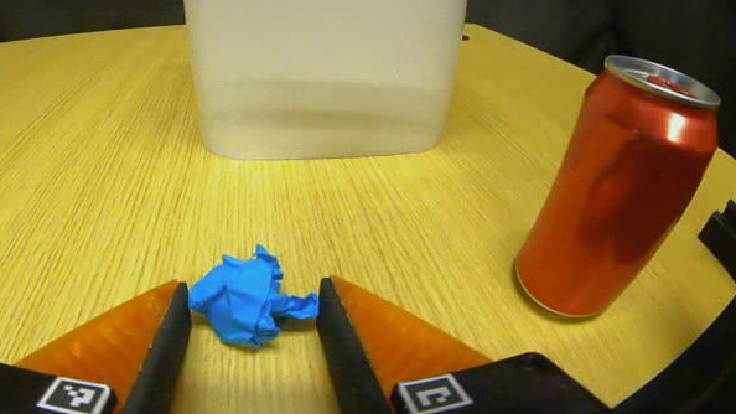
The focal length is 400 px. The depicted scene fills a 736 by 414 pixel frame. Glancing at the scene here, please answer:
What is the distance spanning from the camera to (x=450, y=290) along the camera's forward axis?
18.1 centimetres

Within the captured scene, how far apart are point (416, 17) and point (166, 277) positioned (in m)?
0.204

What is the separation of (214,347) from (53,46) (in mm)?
613

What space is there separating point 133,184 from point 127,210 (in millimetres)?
27

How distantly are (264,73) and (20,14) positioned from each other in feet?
2.308

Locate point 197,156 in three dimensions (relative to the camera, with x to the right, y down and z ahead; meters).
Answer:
(-0.111, -0.036, 0.240)

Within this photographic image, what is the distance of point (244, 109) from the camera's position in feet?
0.721

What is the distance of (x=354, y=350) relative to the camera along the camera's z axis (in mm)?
114

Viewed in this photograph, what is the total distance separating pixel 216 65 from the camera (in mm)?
197

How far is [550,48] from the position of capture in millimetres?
805

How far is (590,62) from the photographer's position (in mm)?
845

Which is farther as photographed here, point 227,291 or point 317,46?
point 317,46

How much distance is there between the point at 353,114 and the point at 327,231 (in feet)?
0.288

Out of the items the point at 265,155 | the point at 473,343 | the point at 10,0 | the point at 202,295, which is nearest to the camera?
the point at 202,295

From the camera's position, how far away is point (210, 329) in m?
0.144

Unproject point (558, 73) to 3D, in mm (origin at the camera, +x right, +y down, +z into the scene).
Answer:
(276, -184, 477)

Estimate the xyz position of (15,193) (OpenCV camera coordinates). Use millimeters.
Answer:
(-207, 3, 168)

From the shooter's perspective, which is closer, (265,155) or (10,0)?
(265,155)

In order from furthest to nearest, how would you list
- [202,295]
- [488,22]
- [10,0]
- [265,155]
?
[488,22]
[10,0]
[265,155]
[202,295]

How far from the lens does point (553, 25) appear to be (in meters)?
0.763

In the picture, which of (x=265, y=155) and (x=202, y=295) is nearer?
(x=202, y=295)

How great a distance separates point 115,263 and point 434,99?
21.6 cm

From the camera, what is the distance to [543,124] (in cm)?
33.7
